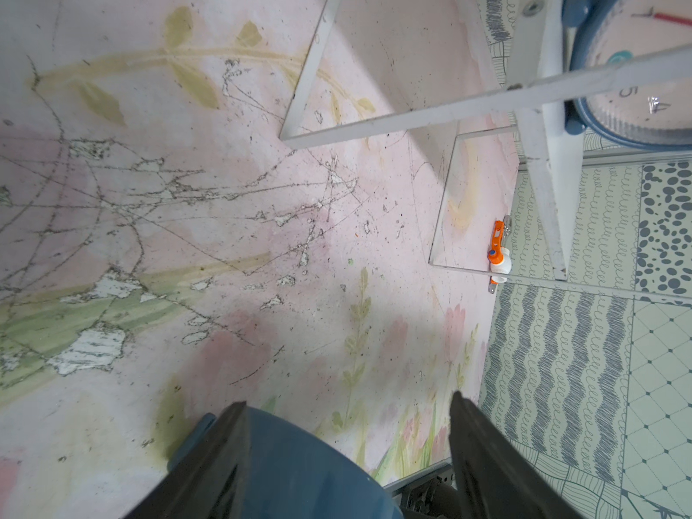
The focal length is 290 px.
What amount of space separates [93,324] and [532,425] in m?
0.839

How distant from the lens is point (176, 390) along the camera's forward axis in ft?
0.583

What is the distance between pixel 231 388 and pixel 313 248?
4.52 inches

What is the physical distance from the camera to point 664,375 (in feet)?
1.879

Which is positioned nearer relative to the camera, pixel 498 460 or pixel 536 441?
pixel 498 460

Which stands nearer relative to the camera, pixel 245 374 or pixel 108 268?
pixel 108 268

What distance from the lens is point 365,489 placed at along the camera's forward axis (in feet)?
0.443

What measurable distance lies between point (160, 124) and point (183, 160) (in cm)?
1.9

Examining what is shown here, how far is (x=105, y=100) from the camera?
140 millimetres

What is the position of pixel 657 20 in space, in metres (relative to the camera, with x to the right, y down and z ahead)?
(0.144, -0.103, 0.129)

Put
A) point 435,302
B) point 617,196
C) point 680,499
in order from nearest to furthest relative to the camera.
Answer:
point 435,302 < point 680,499 < point 617,196

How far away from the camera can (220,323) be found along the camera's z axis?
19.4 centimetres

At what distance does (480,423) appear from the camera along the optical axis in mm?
81

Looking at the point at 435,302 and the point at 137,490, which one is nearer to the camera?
the point at 137,490

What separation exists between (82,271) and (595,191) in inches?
39.32

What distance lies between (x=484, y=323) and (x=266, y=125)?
64.4 centimetres

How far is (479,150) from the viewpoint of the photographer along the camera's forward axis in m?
0.545

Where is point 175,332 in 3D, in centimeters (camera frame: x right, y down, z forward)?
(-10.0, 4.0, 17.4)

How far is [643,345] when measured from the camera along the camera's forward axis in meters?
0.604

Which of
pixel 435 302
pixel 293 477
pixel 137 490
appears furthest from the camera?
pixel 435 302

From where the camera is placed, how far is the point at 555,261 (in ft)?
0.893

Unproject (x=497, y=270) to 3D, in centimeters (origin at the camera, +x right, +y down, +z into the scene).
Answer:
(33.9, 2.1, 64.4)

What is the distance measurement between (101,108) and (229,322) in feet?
0.419
